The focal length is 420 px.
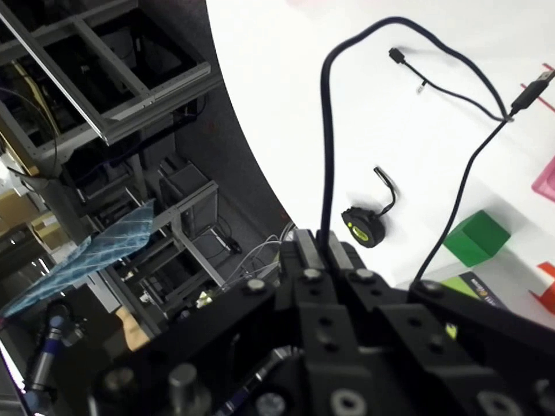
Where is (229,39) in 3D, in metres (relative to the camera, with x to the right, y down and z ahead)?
(-0.100, -0.347, 0.862)

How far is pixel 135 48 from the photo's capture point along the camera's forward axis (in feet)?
12.230

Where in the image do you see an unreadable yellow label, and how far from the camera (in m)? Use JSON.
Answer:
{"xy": [360, 233], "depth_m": 0.838}

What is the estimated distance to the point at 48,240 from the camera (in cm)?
386.3

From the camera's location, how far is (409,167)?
67.6 cm

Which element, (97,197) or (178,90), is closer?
(178,90)

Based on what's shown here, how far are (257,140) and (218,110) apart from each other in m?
2.700

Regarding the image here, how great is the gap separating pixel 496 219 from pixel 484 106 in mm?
174

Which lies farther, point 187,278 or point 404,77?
point 187,278

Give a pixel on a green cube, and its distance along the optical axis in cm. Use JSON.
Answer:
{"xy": [476, 238], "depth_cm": 59.6}

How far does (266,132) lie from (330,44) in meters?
0.346

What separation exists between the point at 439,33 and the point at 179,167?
482.3 centimetres

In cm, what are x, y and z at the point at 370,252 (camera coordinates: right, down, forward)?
(19.9, 9.7, 92.5)

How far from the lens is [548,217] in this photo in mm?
544

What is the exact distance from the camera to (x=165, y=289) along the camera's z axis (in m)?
5.557

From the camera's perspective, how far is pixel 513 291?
0.643 m

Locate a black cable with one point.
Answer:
[328, 144]

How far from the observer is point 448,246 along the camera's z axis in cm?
63.9

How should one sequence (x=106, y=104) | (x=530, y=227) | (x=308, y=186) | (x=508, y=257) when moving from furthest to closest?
(x=106, y=104)
(x=308, y=186)
(x=508, y=257)
(x=530, y=227)

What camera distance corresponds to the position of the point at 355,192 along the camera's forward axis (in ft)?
2.735
